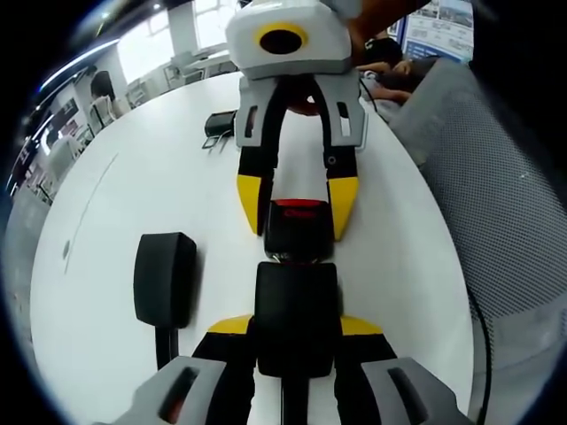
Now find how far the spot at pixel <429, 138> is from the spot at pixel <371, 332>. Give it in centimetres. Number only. 27.3
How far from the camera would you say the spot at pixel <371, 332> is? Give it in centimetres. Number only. 7.6
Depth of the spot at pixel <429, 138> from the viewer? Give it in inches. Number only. 7.8
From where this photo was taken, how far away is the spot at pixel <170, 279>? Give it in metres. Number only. 0.108
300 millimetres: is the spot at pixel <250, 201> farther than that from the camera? no
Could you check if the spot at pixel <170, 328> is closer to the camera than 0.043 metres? no
